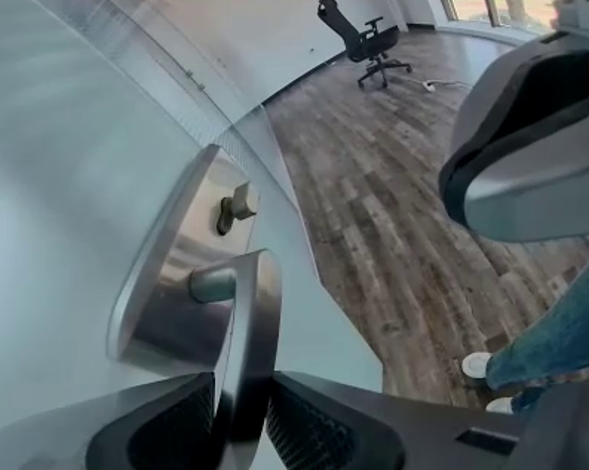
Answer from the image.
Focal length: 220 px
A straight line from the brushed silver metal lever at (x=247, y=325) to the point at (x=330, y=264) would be 125.2 cm long.
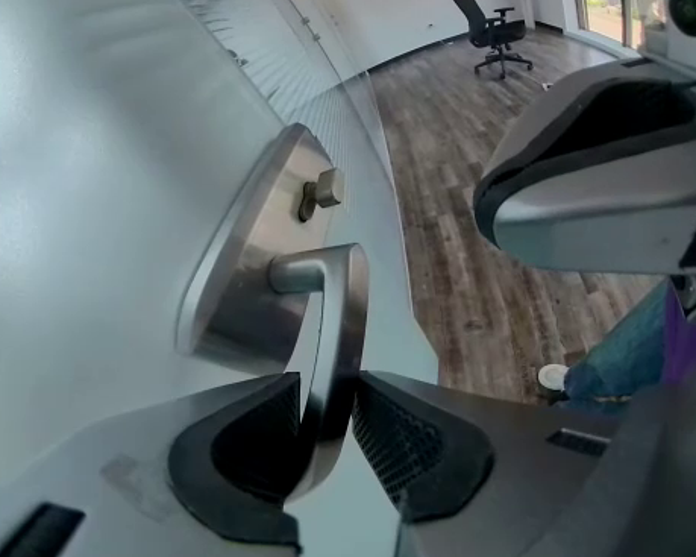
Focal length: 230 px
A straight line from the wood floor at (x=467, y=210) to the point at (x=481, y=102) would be 132.3 cm long.
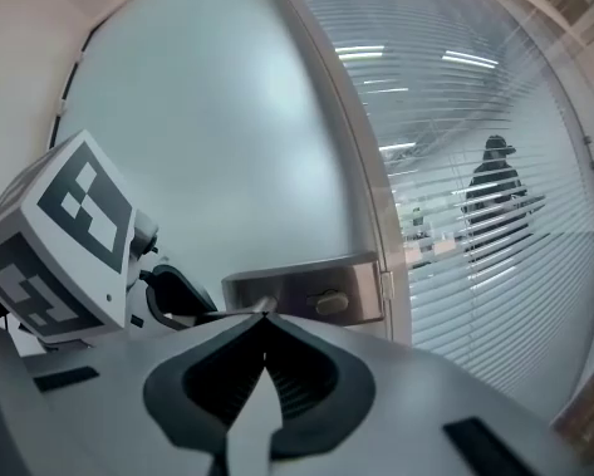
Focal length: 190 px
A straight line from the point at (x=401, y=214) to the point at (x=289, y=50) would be 37.2 cm long.
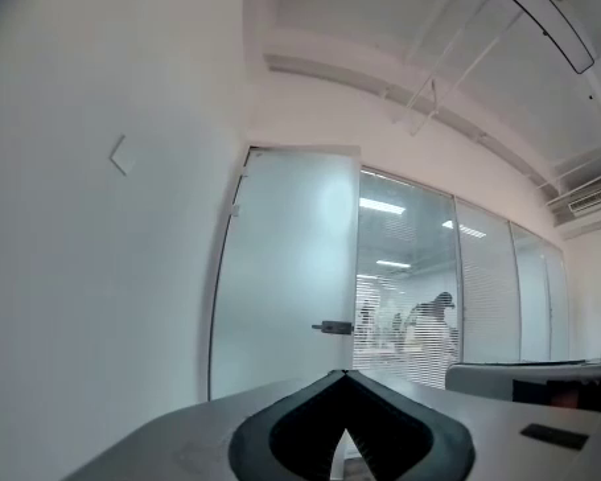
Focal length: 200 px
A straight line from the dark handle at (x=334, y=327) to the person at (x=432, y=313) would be 91.6 cm long.
